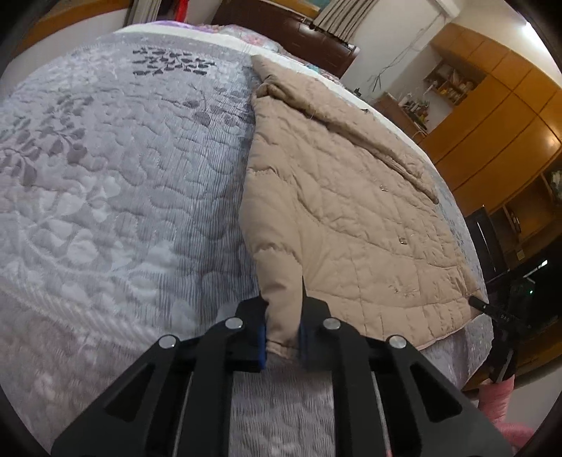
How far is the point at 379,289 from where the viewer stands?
0.191 m

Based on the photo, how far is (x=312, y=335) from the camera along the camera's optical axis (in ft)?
0.246

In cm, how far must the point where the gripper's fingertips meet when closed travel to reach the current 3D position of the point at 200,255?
5.8

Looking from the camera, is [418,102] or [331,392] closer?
[331,392]

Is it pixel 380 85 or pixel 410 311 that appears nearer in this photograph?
pixel 410 311

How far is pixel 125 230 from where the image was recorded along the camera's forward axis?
0.383 feet

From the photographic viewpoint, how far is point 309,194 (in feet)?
0.663

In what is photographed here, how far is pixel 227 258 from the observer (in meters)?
0.145

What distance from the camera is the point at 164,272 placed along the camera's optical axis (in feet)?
0.391

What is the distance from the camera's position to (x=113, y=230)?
0.366 feet

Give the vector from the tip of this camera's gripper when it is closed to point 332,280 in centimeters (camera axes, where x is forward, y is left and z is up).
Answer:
(3.8, -4.0, -0.5)

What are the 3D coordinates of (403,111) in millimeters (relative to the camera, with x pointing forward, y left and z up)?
(2031, -1461, 1458)

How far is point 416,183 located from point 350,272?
0.359 metres

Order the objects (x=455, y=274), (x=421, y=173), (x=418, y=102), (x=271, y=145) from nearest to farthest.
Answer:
(x=271, y=145), (x=455, y=274), (x=421, y=173), (x=418, y=102)

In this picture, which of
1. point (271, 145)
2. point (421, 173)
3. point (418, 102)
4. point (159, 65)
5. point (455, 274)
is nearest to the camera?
point (271, 145)

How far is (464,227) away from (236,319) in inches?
34.42

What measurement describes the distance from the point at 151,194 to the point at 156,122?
0.306ft

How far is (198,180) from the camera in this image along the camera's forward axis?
6.42 inches

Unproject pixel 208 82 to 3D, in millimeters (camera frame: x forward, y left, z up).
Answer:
(249, 110, 219)

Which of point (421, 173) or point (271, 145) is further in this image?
point (421, 173)

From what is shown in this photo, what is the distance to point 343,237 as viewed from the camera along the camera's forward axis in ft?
0.669

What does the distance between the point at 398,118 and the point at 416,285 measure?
268.0 cm

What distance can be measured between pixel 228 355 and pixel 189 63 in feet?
1.349

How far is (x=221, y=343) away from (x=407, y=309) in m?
0.209

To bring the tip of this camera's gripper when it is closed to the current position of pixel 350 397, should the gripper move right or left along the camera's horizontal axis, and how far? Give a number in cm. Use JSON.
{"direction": "right", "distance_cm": 1.9}

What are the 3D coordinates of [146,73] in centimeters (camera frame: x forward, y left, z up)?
(20.2, 19.8, 23.0)

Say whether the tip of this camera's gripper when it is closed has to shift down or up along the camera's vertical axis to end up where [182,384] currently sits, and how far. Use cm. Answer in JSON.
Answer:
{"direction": "down", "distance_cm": 1.8}
